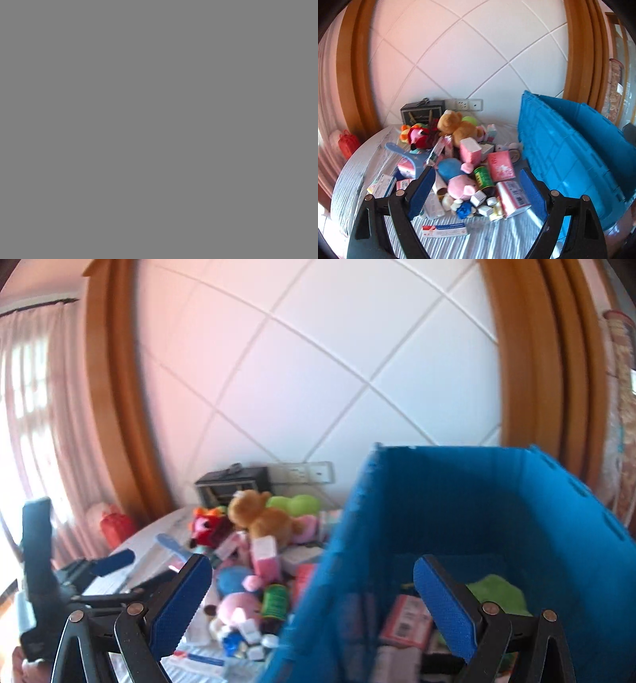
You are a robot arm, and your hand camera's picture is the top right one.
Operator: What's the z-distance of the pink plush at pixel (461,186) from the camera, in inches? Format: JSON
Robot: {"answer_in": 14}
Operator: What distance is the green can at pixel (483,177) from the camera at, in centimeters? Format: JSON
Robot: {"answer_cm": 37}
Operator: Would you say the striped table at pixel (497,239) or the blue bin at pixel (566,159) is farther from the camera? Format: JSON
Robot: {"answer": "striped table"}
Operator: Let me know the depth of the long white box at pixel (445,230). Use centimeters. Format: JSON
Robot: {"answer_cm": 26}
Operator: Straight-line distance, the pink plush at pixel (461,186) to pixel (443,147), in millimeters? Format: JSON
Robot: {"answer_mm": 188}
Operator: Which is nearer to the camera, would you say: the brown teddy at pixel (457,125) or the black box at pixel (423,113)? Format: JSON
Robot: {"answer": "brown teddy"}
